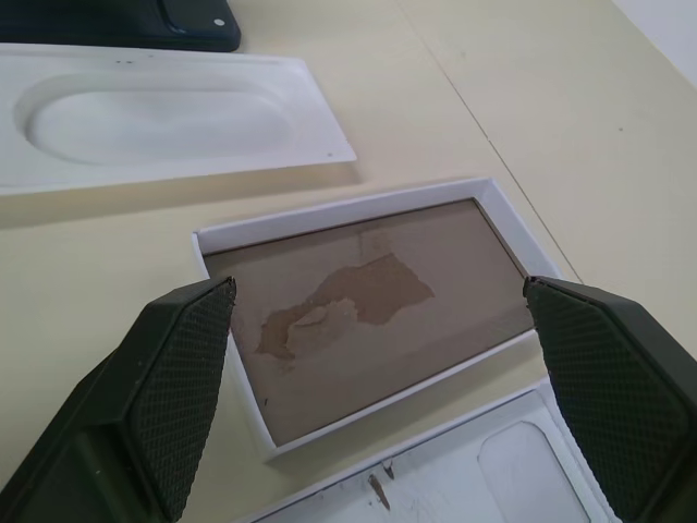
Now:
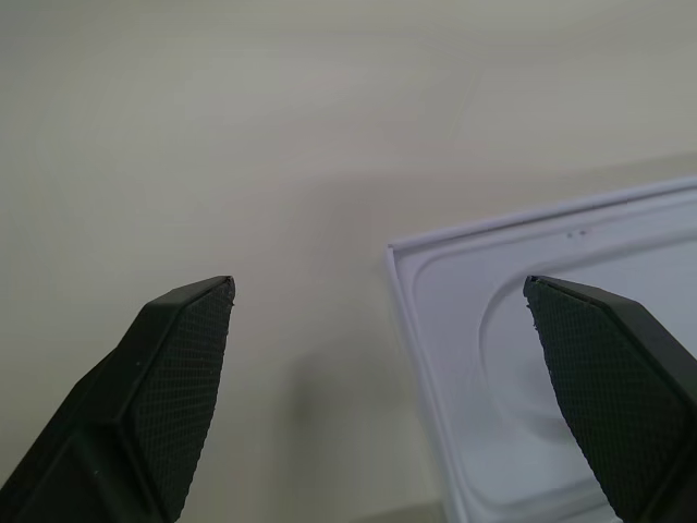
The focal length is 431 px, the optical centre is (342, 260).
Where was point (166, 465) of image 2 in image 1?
on the gripper
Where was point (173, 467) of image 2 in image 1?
on the gripper
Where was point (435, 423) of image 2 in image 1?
[244, 384]
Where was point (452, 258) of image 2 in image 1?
[253, 262]
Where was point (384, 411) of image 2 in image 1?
hidden
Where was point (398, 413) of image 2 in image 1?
hidden
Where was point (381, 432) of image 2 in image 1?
hidden
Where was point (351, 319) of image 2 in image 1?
hidden
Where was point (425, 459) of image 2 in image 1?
[238, 413]
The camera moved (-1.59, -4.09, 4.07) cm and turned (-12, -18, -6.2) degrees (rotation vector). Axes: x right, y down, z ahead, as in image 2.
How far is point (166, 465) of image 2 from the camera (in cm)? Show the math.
Same point in image 1: it moves with the camera, so can't triangulate
Depth: about 6.5 cm
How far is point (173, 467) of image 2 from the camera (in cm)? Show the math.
Same point in image 1: it moves with the camera, so can't triangulate
Depth: about 6.7 cm
